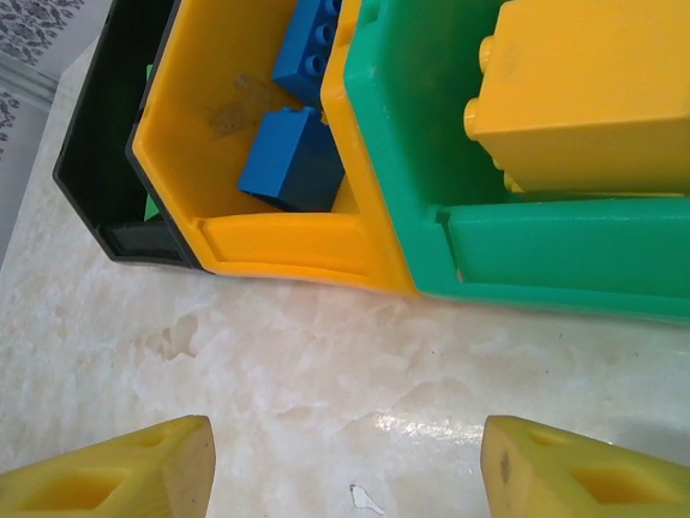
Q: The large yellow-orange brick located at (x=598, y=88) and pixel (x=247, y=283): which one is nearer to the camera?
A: the large yellow-orange brick located at (x=598, y=88)
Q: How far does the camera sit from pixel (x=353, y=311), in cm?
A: about 19.9 centimeters
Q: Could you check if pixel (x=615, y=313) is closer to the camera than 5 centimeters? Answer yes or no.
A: no
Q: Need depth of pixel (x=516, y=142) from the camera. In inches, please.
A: about 3.8 inches
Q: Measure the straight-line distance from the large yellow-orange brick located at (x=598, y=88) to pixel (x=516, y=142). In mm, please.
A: about 18 millimeters
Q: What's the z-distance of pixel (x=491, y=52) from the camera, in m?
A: about 0.101 meters
